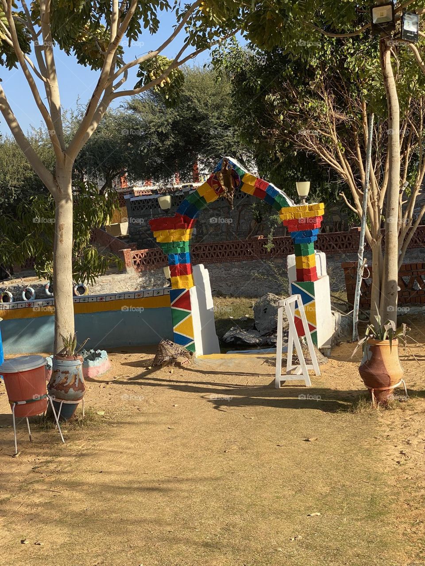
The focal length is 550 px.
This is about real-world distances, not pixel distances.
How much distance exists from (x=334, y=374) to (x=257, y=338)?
4.19 m

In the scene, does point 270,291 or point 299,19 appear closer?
point 299,19

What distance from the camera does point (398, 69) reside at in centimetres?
1062

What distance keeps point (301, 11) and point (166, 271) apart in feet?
23.8

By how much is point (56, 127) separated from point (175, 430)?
462 cm

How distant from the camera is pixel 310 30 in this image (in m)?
9.27

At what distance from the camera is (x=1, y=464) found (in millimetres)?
6395

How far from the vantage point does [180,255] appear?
11469mm

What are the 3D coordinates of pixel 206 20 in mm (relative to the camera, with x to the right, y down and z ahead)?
(-90, -3954, 8273)

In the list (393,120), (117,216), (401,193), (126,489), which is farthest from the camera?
(117,216)

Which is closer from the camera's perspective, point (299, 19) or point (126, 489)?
point (126, 489)

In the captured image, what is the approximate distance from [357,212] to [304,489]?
8.46m

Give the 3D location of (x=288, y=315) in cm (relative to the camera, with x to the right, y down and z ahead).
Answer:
(120, 50, 862)

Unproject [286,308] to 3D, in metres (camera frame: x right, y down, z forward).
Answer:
(1.16, 0.40, 8.60)

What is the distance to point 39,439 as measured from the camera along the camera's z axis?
23.4 ft

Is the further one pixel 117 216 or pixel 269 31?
pixel 117 216

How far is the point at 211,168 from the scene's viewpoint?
2781 centimetres

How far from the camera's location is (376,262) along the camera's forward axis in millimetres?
12141

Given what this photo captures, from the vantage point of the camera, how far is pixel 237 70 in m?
14.3

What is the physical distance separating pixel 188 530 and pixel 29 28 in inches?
292

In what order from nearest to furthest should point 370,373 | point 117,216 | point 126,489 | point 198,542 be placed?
point 198,542, point 126,489, point 370,373, point 117,216

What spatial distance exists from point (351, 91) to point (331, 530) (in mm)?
10390

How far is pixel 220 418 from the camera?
7.62 meters
